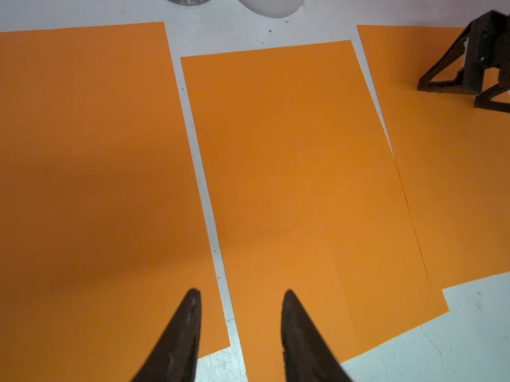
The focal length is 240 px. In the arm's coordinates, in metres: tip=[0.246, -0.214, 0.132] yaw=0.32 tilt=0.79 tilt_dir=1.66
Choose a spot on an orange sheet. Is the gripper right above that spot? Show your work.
Orange sheet: at (60, 248)
Where the gripper would land: (206, 272)
Offset right in the picture ~ -0.115 m
Offset up in the picture ~ 0.019 m
Picture right, in the arm's axes = (cos(yaw), sin(yaw)) = (cos(0.32), sin(0.32)) = (0.949, 0.315)
Picture up, in the arm's axes = (-sin(yaw), cos(yaw)) = (-0.315, 0.949)
Move = offset right * picture right + offset up * picture up = -0.115 * (0.949, 0.315) + 0.019 * (-0.315, 0.949) = (-0.115, -0.018) m
Goal = tip + move = (0.246, -0.214) + (-0.115, -0.018) = (0.131, -0.232) m
Distance to move = sqrt((-0.115)**2 + (-0.018)**2) = 0.116 m
Lined up (within 0.02 m)? 0.116 >= 0.02, so no
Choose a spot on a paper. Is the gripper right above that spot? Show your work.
Paper: at (315, 230)
Where the gripper would land: (206, 272)
Offset right in the picture ~ 0.102 m
Offset up in the picture ~ 0.034 m
Picture right, in the arm's axes = (cos(yaw), sin(yaw)) = (cos(0.32), sin(0.32)) = (0.949, 0.315)
Picture up, in the arm's axes = (-sin(yaw), cos(yaw)) = (-0.315, 0.949)
Move = offset right * picture right + offset up * picture up = 0.102 * (0.949, 0.315) + 0.034 * (-0.315, 0.949) = (0.086, 0.064) m
Goal = tip + move = (0.246, -0.214) + (0.086, 0.064) = (0.332, -0.150) m
Distance to move = sqrt(0.086**2 + 0.064**2) = 0.107 m
Lined up (within 0.02 m)? 0.107 >= 0.02, so no
